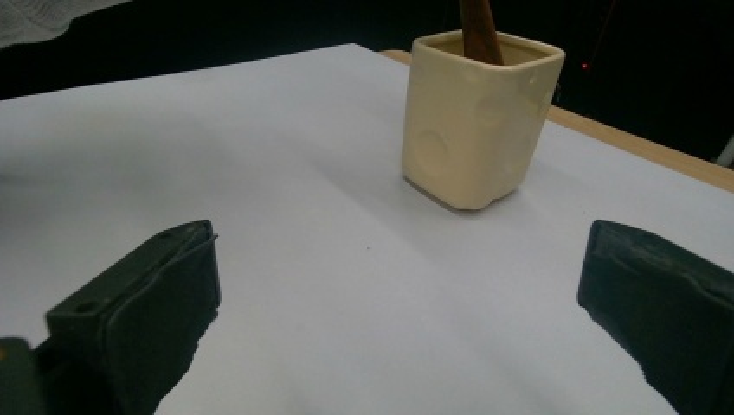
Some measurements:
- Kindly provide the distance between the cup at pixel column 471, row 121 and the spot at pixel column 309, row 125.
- about 207 mm
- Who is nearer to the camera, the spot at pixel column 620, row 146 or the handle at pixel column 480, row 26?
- the handle at pixel column 480, row 26
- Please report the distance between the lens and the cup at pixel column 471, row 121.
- about 234 mm
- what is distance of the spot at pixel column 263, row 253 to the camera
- about 244 mm
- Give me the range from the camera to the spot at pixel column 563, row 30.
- about 1554 mm
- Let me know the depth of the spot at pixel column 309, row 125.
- about 395 mm
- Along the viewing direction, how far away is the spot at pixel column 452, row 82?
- about 233 mm
